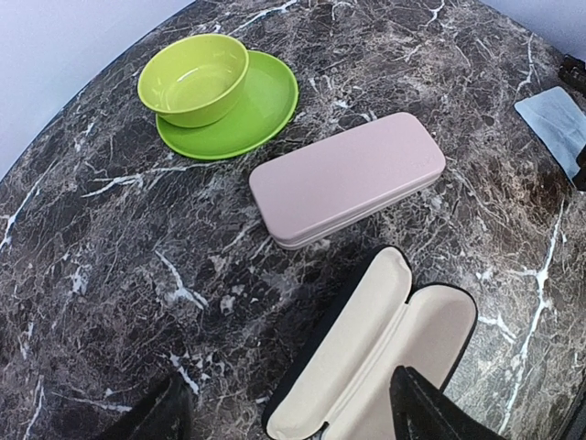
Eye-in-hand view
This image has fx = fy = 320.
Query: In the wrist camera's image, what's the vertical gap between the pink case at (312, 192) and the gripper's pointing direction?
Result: 0.9 centimeters up
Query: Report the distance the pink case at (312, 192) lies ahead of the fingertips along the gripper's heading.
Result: 16.7 centimeters
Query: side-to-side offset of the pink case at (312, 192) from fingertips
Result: 1.8 centimeters right
